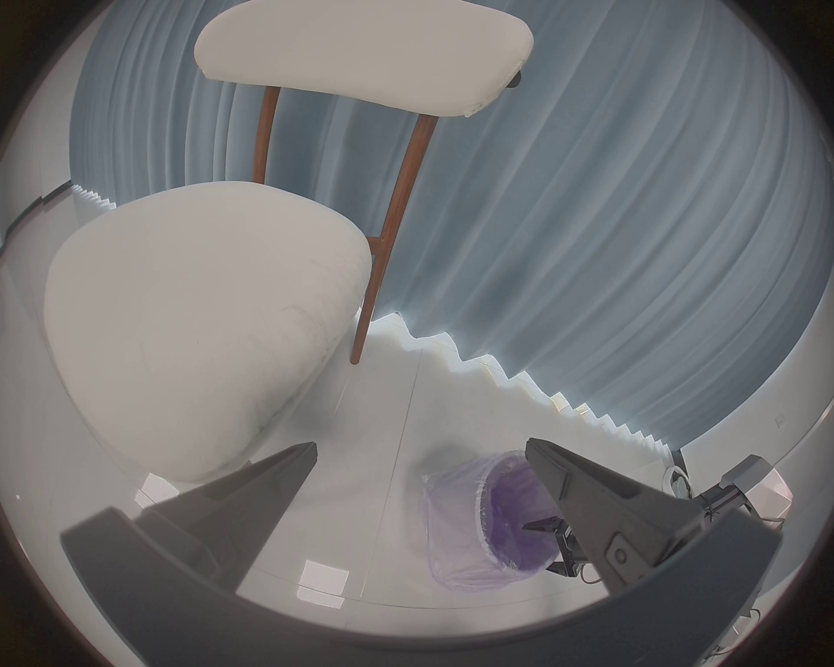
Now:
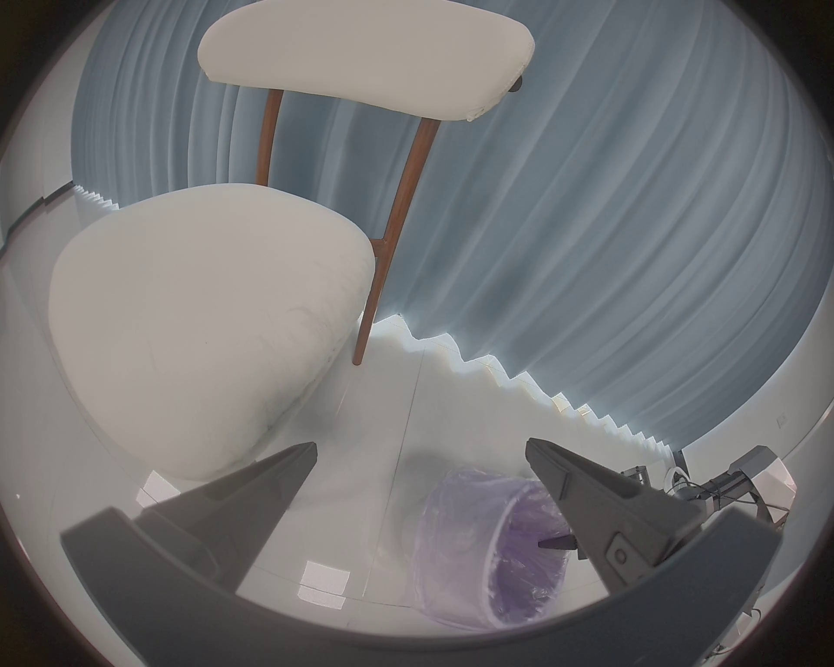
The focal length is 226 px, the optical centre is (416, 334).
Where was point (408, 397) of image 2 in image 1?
[406, 396]
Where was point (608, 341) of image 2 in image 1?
[607, 340]
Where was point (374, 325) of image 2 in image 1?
[372, 323]
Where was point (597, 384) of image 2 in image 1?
[595, 384]
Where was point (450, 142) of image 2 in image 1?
[448, 138]
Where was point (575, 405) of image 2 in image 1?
[574, 405]
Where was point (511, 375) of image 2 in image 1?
[510, 375]
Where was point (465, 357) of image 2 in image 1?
[464, 357]
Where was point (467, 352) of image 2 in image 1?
[465, 352]
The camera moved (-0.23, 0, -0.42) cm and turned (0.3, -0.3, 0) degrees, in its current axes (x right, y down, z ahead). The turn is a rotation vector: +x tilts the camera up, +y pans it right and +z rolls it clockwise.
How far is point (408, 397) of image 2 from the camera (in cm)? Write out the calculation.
Match in image 1: (406, 396)
Lens distortion: small
With the camera's turn undone = (406, 396) rotated by (-0.3, 0.3, 0) degrees = (407, 397)
Parallax in x = 407 − 408 = -1 px, too small to triangulate
Estimated depth ≈ 66.1 cm
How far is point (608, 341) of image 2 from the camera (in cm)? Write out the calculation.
Match in image 1: (607, 340)
Lens distortion: too large to triangulate
Estimated depth ≈ 64.6 cm
